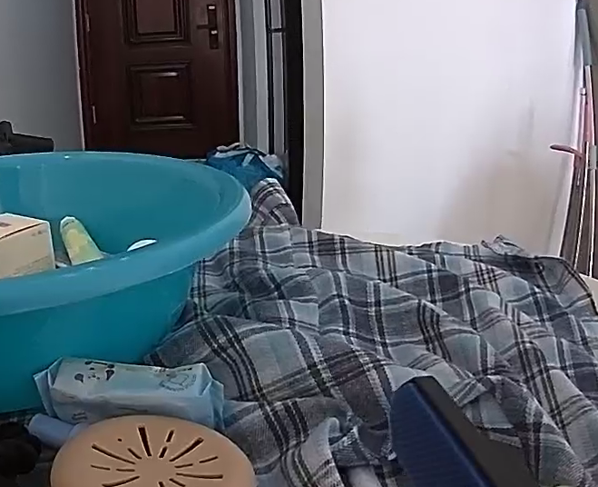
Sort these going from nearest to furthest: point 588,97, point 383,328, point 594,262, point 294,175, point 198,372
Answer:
point 198,372 → point 383,328 → point 588,97 → point 594,262 → point 294,175

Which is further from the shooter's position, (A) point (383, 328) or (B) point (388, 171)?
(B) point (388, 171)

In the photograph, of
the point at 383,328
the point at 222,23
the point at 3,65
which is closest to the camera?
the point at 383,328

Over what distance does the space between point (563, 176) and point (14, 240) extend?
185.3 centimetres

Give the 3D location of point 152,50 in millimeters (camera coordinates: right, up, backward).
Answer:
(-1056, 1457, -3924)

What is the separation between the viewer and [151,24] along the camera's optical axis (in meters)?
3.857

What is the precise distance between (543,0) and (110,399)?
183.2 cm

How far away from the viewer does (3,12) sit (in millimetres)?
2171

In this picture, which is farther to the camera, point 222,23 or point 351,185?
point 222,23

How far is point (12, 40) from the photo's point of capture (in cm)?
232.0

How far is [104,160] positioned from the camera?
1.538ft

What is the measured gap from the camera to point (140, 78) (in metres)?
3.979

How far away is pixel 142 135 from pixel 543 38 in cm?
323.1

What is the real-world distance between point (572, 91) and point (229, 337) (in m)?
1.816

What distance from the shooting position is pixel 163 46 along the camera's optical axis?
12.888 ft

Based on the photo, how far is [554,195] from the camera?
71.87 inches

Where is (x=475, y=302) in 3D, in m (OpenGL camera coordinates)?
(0.136, -0.044, -0.410)

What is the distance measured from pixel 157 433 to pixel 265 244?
296 mm

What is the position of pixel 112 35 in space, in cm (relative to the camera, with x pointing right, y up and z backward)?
(-134.7, 157.1, -382.8)

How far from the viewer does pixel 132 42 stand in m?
3.874

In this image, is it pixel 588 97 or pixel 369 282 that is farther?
pixel 588 97

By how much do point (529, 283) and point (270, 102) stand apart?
9.613 ft

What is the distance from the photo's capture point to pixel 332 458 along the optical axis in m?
0.230
